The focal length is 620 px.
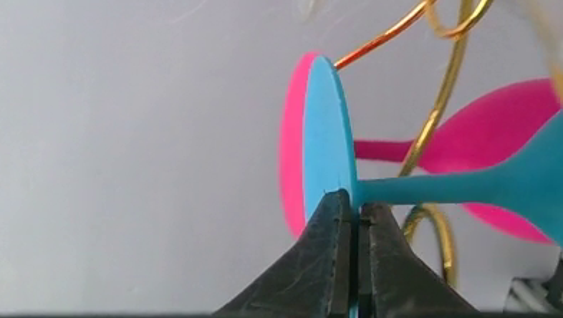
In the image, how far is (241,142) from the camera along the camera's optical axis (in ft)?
1.860

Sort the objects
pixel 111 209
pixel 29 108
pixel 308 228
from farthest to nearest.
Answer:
pixel 111 209 > pixel 29 108 > pixel 308 228

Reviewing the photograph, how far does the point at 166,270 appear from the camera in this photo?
0.597m

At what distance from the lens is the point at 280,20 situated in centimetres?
53.5

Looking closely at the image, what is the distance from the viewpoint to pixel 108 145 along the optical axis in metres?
0.549

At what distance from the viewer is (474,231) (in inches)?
25.41

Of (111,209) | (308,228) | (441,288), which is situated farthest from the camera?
(111,209)

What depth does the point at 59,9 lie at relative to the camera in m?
0.505

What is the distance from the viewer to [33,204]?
1.823ft

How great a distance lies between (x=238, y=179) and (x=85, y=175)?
0.129 metres

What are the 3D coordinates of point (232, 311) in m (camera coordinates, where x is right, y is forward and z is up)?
(-0.006, 0.084, -0.020)

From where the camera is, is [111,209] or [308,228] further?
[111,209]

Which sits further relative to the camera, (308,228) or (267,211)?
(267,211)

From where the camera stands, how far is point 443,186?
0.470 ft

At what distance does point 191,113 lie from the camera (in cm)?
55.1

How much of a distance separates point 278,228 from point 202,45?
188mm

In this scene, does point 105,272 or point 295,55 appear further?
point 105,272

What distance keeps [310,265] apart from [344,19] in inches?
18.32

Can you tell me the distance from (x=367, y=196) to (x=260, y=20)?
0.413m

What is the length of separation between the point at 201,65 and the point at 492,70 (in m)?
0.274

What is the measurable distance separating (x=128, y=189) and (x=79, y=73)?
108 mm

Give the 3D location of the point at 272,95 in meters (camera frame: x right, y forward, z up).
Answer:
(-0.006, 0.556, 0.057)

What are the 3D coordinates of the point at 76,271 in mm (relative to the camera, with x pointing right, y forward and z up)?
(-179, 583, -100)
